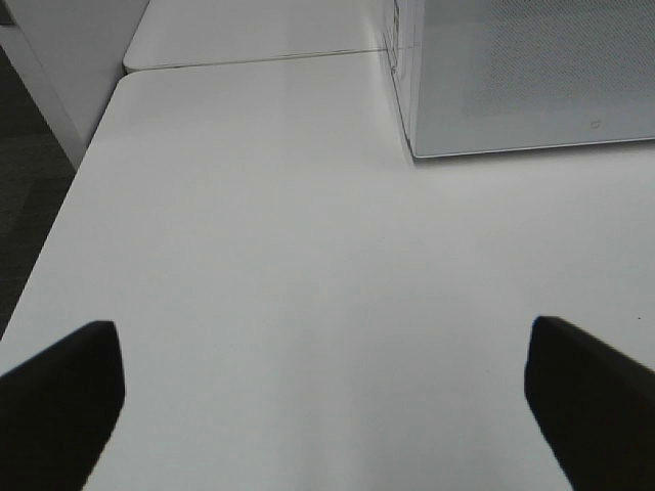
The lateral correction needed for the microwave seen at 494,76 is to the right.
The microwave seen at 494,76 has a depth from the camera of 44.5cm.
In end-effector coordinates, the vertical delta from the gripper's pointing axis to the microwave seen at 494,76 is 3.5cm up.
